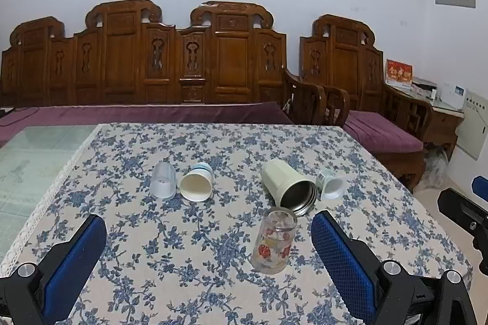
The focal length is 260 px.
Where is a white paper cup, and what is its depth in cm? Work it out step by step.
Pixel: (197, 182)
Opposite edges: (180, 182), (213, 182)
Span in the image = 213 − 180 = 33 px
Physical span ≈ 7.3 cm
Distance from the camera = focal length × physical span ÷ span in the image = 260 × 7.3 ÷ 33 = 57.5 cm
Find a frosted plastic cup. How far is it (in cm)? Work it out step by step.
Pixel: (162, 184)
Opposite edges: (151, 178), (176, 182)
Span in the image = √((176 − 151)² + (182 − 178)²) = 25 px
Physical span ≈ 5.6 cm
Distance from the camera = focal length × physical span ÷ span in the image = 260 × 5.6 ÷ 25 = 58.2 cm
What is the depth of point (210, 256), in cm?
41.7
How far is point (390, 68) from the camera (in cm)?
153.6
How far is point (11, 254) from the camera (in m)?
0.35
